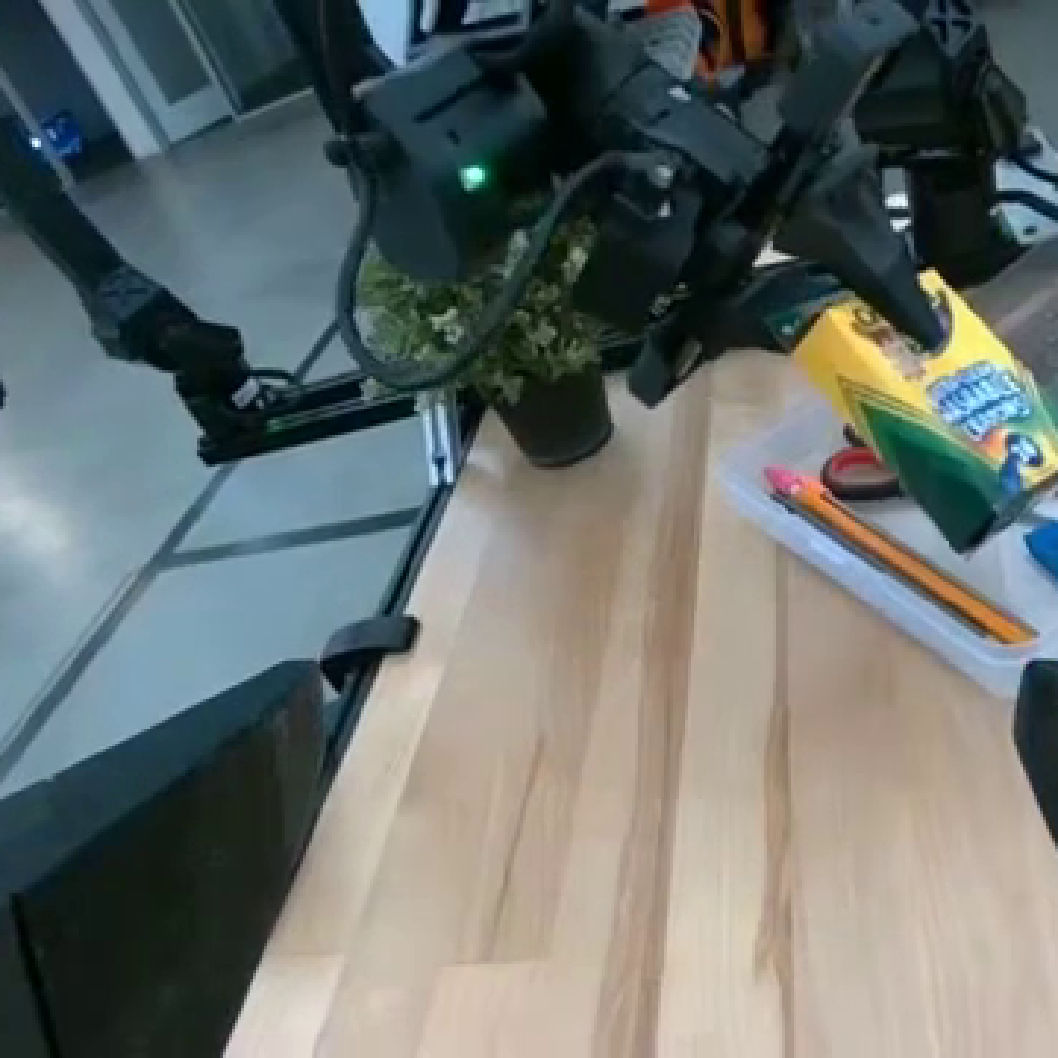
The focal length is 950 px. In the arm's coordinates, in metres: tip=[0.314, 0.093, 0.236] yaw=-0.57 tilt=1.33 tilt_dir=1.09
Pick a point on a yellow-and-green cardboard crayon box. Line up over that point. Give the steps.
Yellow-and-green cardboard crayon box: at (947, 409)
Going straight down, the gripper lands: below the picture
Error right in the picture ≈ 0.085 m
Error up in the picture ≈ 0.227 m
Picture right, in the arm's axes = (cos(yaw), sin(yaw)) = (cos(-0.57), sin(-0.57)) = (0.842, -0.540)
Picture up, in the arm's axes = (-sin(yaw), cos(yaw)) = (0.540, 0.842)
Move = error right · picture right + error up · picture up = 0.085 · (0.842, -0.540) + 0.227 · (0.540, 0.842) = (0.194, 0.145) m
New position = tip + move = (0.314, 0.093) + (0.194, 0.145) = (0.508, 0.238) m
Distance to move = √(0.194² + 0.145²) = 0.242 m
Lined up before moving (within 0.02 m)? 0.242 ≥ 0.02, so no
